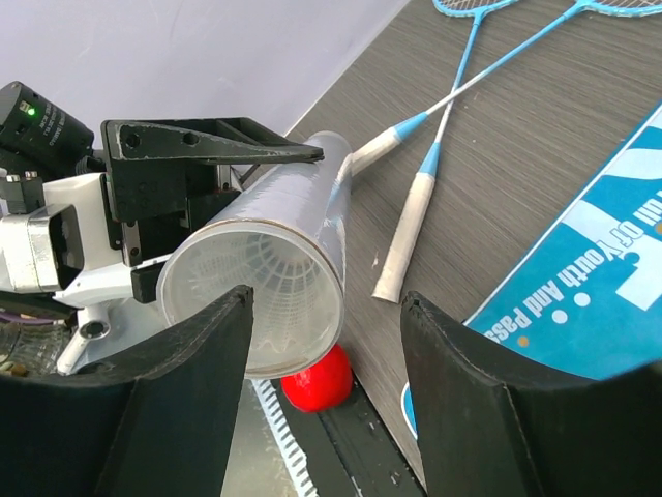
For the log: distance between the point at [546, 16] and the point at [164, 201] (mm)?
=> 503
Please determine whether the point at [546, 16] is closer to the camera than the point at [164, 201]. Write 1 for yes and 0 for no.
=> 0
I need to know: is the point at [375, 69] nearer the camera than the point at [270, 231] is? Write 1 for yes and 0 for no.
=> 0
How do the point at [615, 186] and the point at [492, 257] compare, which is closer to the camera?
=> point at [615, 186]
